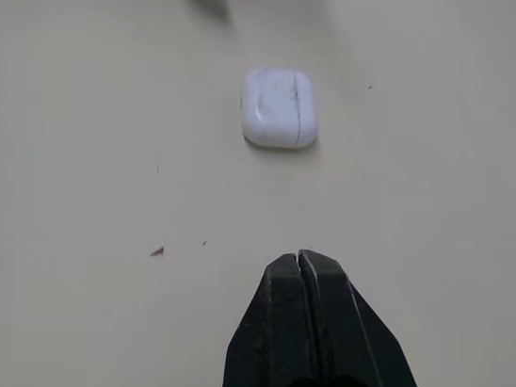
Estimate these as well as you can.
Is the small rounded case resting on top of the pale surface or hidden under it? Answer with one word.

On

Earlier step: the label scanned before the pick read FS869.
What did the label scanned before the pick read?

FS869

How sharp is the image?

Slightly soft and blurry

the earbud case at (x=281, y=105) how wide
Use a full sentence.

Edge to edge, the earbud case at (x=281, y=105) spans 0.045 meters.

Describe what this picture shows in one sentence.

A dark gripper points at a small white rounded case lying on a pale surface that has a few small dark or reddish marks.

